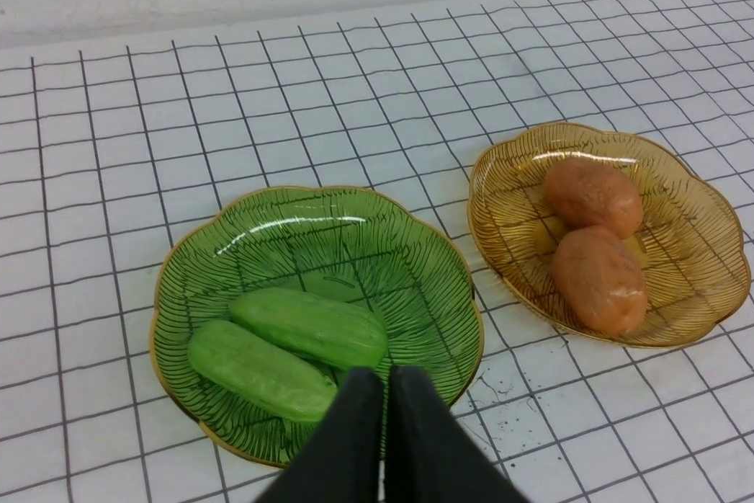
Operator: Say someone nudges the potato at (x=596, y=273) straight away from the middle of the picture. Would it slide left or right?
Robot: Right
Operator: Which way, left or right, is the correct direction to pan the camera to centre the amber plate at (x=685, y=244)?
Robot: Right
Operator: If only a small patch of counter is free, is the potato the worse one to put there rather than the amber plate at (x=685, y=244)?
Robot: No
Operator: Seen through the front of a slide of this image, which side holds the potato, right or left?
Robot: Right
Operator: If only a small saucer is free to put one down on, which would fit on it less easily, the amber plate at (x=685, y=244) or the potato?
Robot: The amber plate
